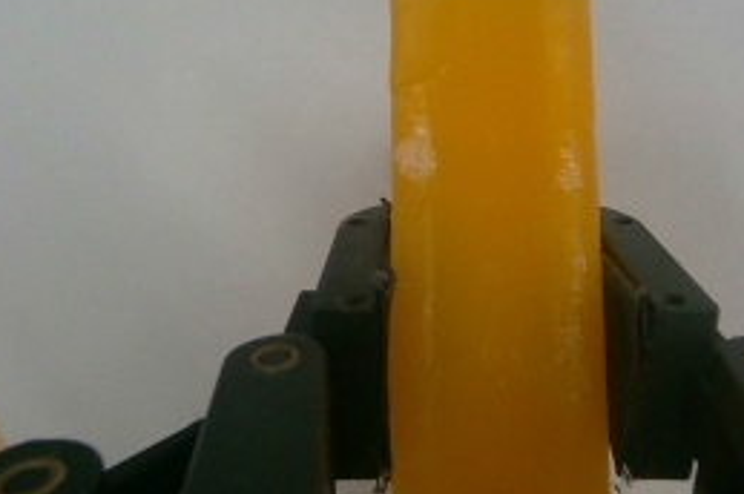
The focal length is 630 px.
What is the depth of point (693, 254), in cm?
17.0
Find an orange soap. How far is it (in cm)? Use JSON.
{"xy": [495, 343], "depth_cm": 8.3}
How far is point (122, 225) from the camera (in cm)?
17.5
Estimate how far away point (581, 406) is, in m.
0.082
